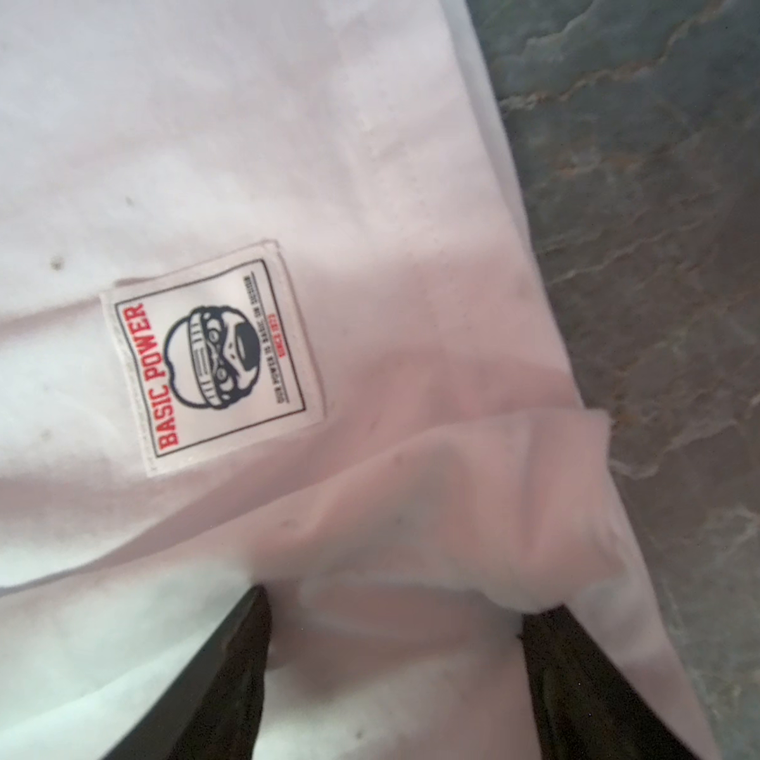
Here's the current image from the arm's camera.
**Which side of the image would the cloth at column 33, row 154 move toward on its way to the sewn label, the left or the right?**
Right.

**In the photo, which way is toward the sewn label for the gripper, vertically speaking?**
Up.

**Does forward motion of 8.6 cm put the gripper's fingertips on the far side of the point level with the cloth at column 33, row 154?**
Yes.

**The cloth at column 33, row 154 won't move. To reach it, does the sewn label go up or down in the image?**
Up.

